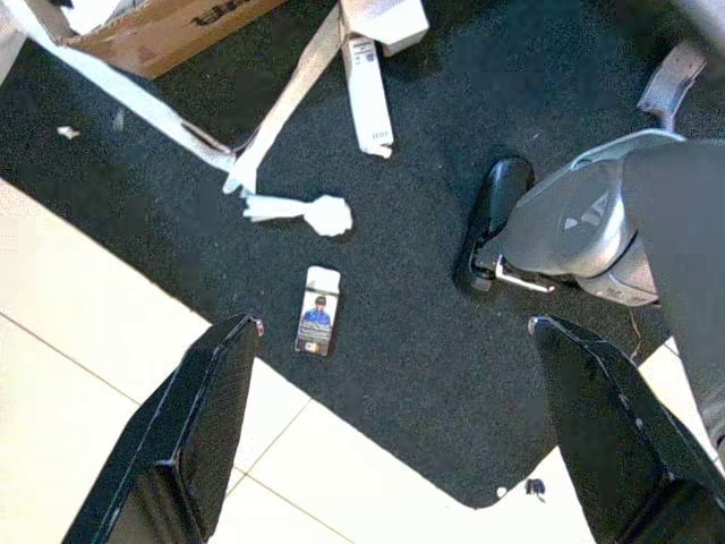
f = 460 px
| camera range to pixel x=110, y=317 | 658 mm |
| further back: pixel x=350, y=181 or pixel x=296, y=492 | Pixel x=296, y=492 |
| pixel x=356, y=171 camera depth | 611 mm |
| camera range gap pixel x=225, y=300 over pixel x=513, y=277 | 116 mm |
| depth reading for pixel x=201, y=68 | 570 mm |
